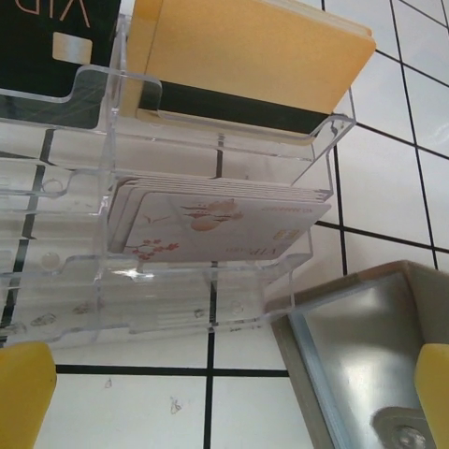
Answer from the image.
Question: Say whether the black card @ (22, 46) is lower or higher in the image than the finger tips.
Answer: higher

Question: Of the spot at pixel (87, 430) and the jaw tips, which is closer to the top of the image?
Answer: the jaw tips

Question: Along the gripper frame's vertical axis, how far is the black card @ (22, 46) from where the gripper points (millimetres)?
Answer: 72 millimetres up

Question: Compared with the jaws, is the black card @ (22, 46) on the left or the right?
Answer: left

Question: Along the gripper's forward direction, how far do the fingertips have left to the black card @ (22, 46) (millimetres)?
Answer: approximately 51 millimetres

